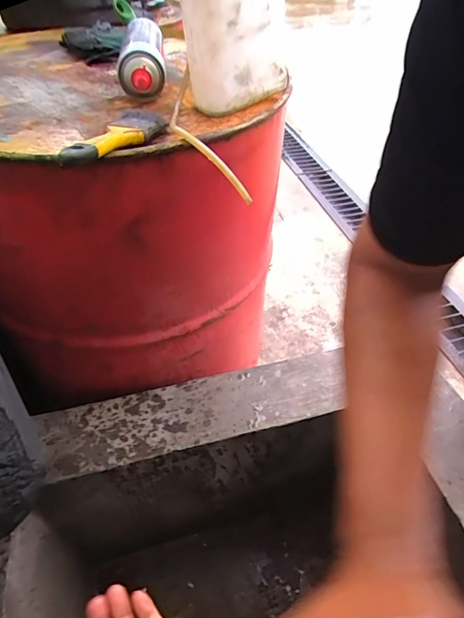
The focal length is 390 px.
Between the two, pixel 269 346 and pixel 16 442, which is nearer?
pixel 16 442

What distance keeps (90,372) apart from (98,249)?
0.858 ft

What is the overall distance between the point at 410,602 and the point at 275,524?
0.809m

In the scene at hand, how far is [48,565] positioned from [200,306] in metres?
0.465

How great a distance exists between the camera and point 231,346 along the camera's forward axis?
0.773m

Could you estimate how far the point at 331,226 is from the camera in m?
1.859

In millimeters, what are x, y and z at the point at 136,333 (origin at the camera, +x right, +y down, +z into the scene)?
(-144, 37, 600)

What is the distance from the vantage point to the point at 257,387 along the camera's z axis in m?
0.682

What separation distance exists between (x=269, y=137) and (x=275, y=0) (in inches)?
5.93

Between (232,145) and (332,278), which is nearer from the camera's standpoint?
(232,145)

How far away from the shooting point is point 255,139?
0.512 metres

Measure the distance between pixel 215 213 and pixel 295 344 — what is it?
0.897 meters

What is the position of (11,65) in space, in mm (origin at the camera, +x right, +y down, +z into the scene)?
(-372, -411, 665)

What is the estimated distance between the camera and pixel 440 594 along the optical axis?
23.0 cm

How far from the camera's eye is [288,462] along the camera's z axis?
766 mm

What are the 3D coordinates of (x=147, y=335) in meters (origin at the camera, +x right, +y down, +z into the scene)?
(-0.130, 0.041, 0.609)

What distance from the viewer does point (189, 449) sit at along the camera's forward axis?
2.012 feet

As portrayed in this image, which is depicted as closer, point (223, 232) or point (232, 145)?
point (232, 145)

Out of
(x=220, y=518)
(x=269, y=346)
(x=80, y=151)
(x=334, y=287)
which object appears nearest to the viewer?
(x=80, y=151)

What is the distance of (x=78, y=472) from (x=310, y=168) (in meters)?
2.160

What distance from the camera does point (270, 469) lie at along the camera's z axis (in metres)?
0.759

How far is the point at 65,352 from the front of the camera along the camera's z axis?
0.632 meters

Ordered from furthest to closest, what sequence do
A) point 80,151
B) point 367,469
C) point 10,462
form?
1. point 10,462
2. point 80,151
3. point 367,469
